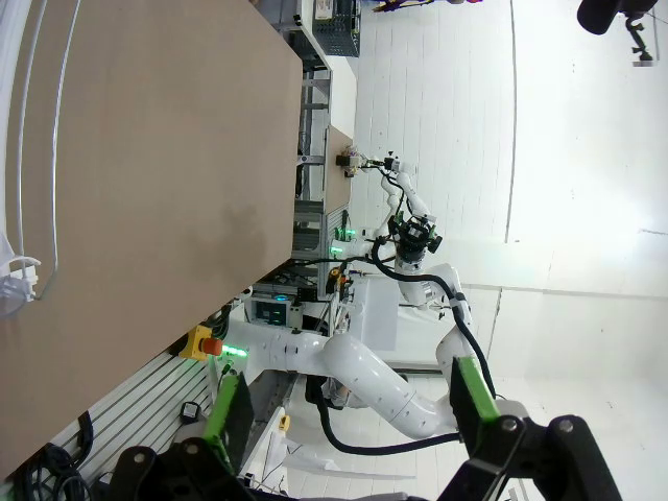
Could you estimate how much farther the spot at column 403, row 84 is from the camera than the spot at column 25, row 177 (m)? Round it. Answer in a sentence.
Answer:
Subtracting the depth of the spot at column 25, row 177 from that of the spot at column 403, row 84 gives 3.9 m.
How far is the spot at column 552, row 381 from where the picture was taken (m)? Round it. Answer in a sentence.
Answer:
The depth of the spot at column 552, row 381 is 4.3 m.
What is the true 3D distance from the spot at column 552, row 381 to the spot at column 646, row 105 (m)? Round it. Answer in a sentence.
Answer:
Taking depth into account, the spot at column 552, row 381 and the spot at column 646, row 105 are 4.0 m apart.
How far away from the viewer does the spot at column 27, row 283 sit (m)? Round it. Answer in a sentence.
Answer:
Measured from the camera, the spot at column 27, row 283 is 0.2 m away.
